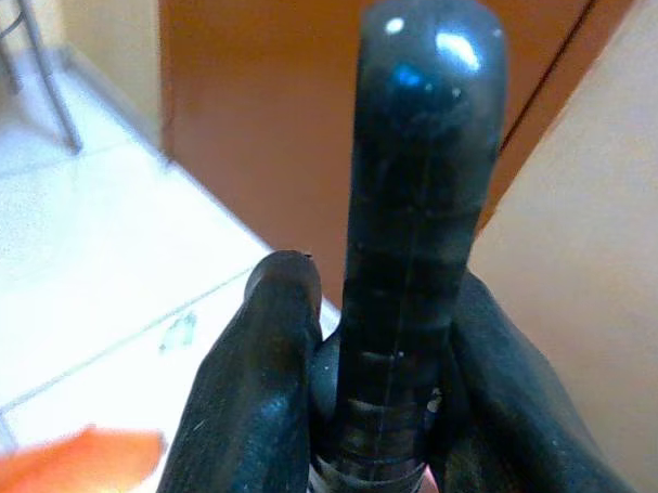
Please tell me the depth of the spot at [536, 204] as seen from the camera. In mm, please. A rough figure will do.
579 mm, roughly.
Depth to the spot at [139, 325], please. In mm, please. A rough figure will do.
Its depth is about 818 mm.
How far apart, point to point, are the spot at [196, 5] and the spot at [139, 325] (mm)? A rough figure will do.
636 mm
